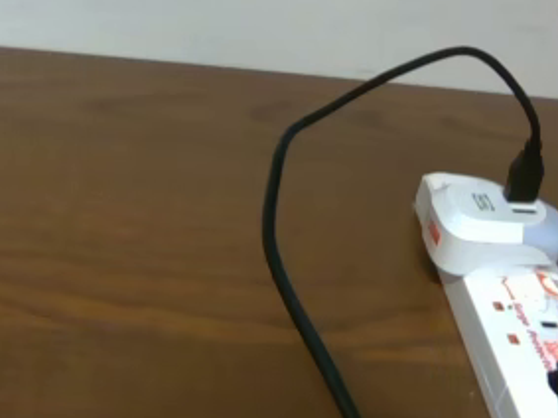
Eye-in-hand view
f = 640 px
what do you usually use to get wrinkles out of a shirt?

An iron or a steamer

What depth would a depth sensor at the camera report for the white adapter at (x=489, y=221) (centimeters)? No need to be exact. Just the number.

34

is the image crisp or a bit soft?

A bit soft and blurry

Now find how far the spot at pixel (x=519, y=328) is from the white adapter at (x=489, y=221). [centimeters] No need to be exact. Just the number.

5

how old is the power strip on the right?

Can't tell from a photo

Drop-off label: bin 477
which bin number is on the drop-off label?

The drop-off label says bin 477.

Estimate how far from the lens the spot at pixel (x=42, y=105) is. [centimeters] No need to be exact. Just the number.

50

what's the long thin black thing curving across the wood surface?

A black cable

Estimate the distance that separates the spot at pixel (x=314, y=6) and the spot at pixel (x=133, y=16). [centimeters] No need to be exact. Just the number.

17

